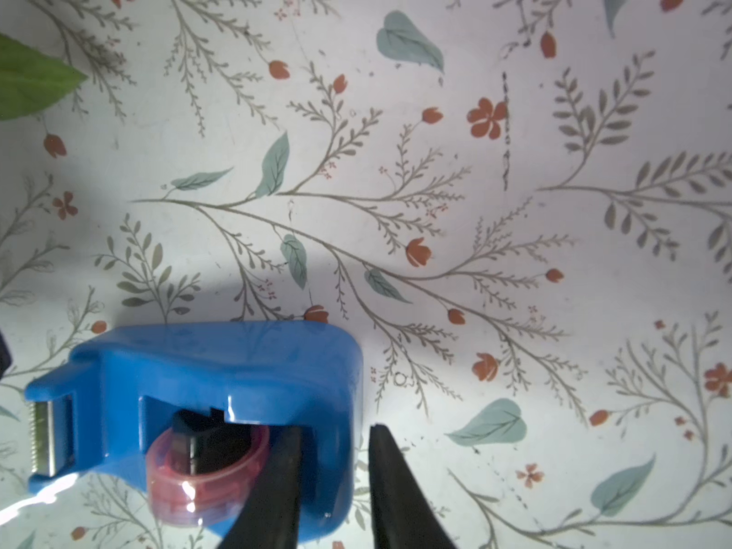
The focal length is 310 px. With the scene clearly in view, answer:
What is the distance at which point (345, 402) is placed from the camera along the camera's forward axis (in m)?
0.090

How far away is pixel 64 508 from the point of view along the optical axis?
13.9cm

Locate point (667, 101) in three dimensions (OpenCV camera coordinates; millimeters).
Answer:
(124, -67, 139)

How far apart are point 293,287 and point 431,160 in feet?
0.263

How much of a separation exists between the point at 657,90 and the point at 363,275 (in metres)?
0.141

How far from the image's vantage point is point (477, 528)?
0.483 ft

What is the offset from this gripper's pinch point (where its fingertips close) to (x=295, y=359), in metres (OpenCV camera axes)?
(-0.014, -0.023, 0.005)

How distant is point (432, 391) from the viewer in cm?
14.3

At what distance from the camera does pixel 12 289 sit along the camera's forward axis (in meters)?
0.132

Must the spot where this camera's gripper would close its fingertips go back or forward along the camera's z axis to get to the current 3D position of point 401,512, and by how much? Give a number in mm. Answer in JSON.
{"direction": "back", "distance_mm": 31}

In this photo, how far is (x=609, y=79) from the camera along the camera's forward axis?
0.138 meters

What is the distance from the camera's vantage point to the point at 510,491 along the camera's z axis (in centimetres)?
14.7

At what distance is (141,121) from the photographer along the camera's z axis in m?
0.130

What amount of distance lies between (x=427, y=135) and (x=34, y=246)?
0.190m

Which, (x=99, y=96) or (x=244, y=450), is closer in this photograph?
(x=244, y=450)

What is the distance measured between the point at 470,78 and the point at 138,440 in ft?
0.605

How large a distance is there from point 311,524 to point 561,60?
0.186m

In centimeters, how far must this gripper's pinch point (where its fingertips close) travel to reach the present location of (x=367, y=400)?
4.7

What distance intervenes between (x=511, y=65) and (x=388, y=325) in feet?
0.380

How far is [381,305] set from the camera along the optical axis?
0.140 meters

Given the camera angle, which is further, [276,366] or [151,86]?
[151,86]

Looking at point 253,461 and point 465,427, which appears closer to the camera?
point 253,461

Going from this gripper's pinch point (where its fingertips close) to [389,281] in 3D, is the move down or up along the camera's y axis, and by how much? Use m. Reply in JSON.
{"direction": "up", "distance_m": 0.046}

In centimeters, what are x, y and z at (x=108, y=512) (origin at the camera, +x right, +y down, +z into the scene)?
(-12.7, 10.9, 14.0)

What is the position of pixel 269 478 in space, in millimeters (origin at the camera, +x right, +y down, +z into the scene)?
(-23, 44, 70)
